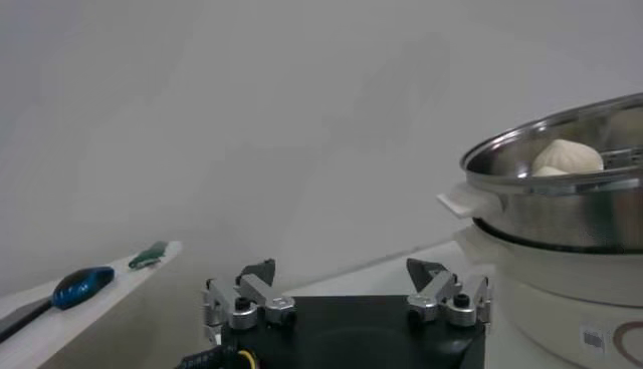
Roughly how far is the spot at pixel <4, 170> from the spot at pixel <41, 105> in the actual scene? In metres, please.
0.155 metres
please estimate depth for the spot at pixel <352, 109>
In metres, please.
0.639 metres
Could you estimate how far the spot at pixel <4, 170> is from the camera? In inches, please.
25.1 inches
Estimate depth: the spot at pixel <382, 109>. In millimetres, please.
641 millimetres
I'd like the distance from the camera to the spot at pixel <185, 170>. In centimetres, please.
65.2 centimetres
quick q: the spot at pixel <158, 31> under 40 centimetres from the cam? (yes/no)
no
